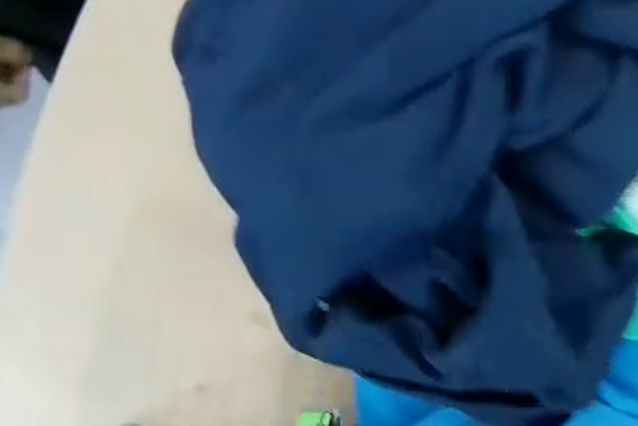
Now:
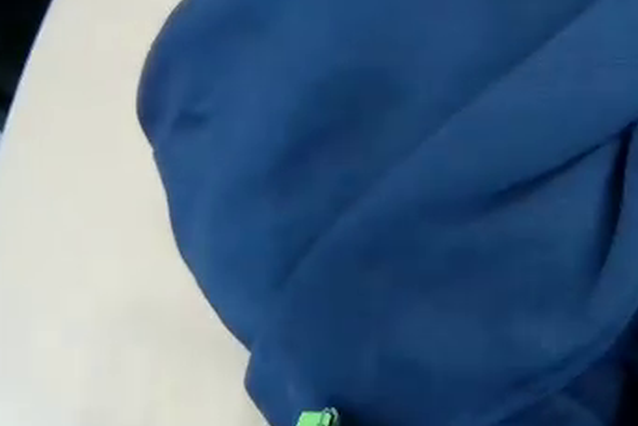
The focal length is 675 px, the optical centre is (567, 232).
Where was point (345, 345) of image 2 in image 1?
[294, 195]
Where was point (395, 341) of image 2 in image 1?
[325, 192]
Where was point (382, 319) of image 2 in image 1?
[318, 177]
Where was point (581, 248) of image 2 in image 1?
[438, 133]
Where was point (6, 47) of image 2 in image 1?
[55, 2]
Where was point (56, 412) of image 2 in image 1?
[84, 296]
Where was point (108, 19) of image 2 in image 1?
out of view
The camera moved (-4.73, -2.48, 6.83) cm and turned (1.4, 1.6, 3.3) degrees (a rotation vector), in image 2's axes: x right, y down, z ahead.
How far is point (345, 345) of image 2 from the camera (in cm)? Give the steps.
Match in image 1: (294, 195)
Lens distortion: too large to triangulate
Depth ≈ 13.2 cm
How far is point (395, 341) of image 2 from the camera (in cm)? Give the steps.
Match in image 1: (325, 192)
Lens distortion: too large to triangulate
Depth ≈ 13.1 cm
